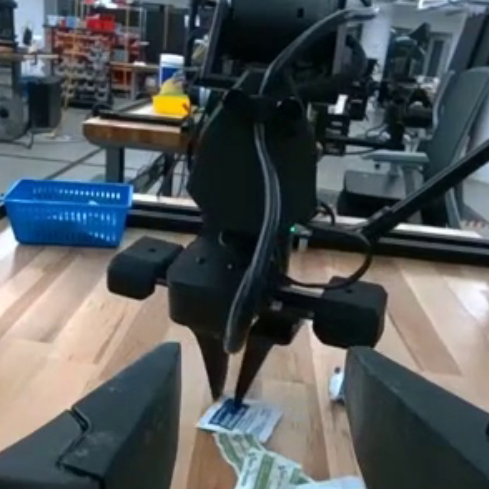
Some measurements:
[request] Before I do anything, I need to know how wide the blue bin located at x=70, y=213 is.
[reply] 5.5 inches
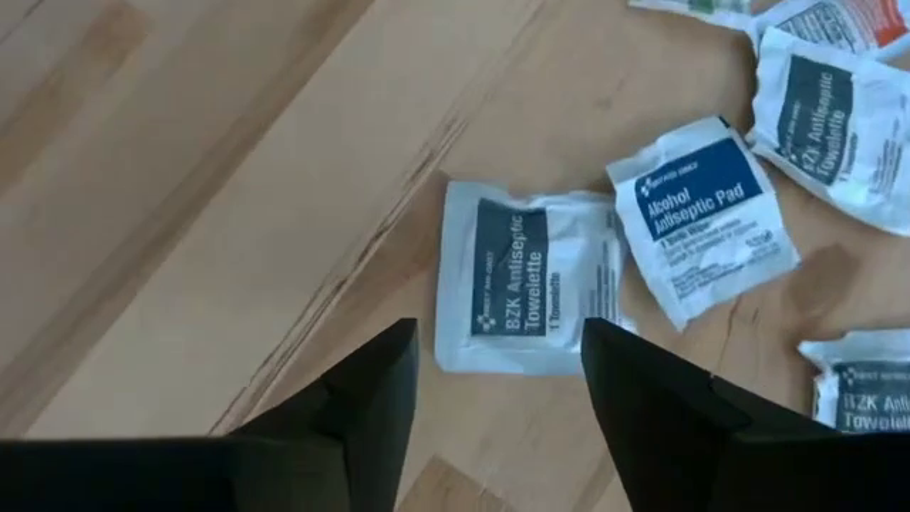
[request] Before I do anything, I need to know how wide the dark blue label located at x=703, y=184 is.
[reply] 0.7 inches
